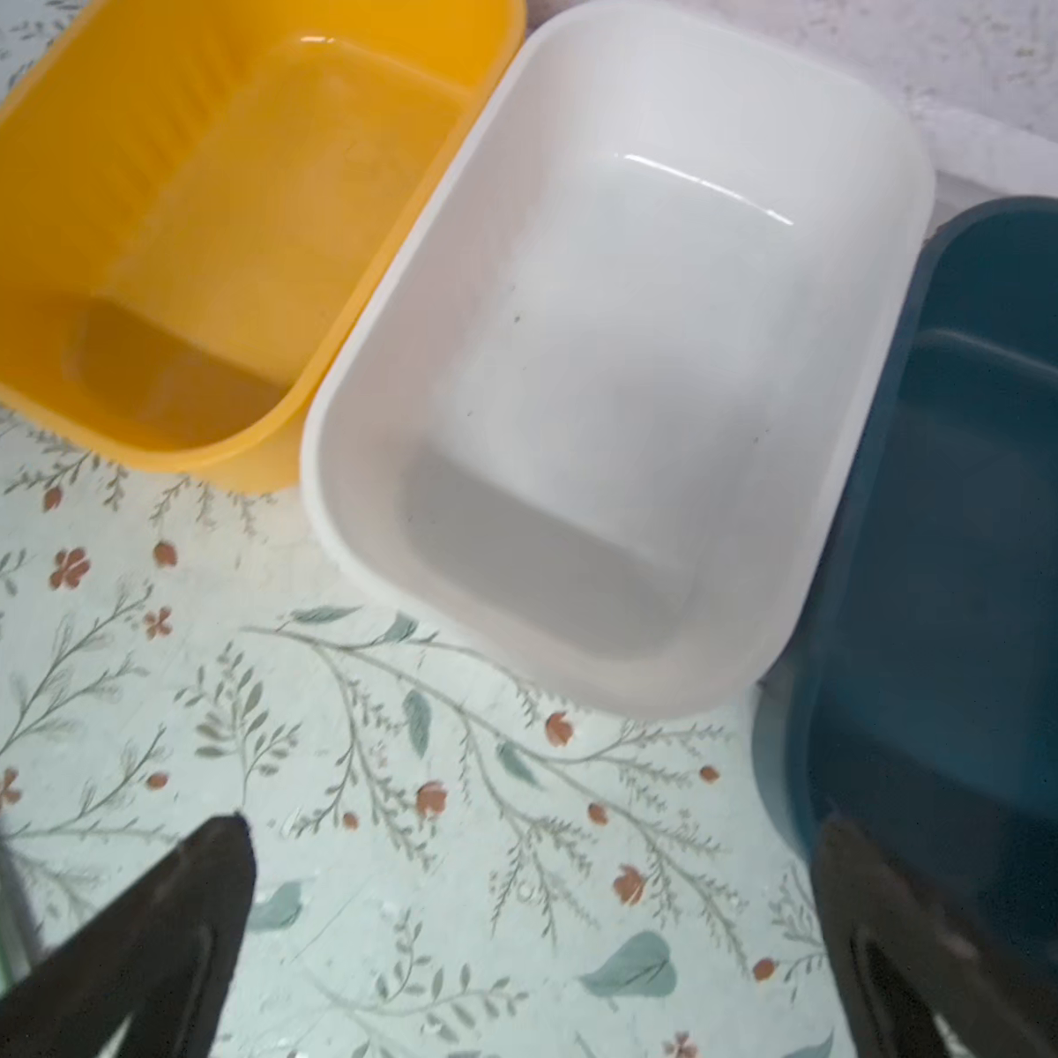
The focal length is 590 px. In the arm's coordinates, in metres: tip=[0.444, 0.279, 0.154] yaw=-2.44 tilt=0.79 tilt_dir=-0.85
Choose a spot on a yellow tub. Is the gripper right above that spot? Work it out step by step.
Yellow tub: at (149, 248)
Where the gripper would land: (540, 784)
Offset right in the image: about -0.190 m
Offset up in the image: about 0.222 m
Image right, in the arm's axes = (cos(yaw), sin(yaw)) = (cos(-2.44), sin(-2.44)) = (-0.764, -0.645)
Image up, in the arm's axes = (-sin(yaw), cos(yaw)) = (0.645, -0.764)
Move = offset right * image right + offset up * image up = -0.190 * (-0.764, -0.645) + 0.222 * (0.645, -0.764) = (0.288, -0.047) m
New position = tip + move = (0.444, 0.279) + (0.288, -0.047) = (0.732, 0.232) m
Length of the move = sqrt(0.288^2 + (-0.047)^2) = 0.292 m
Lined up (within 0.02 m)? 0.292 >= 0.02, so no
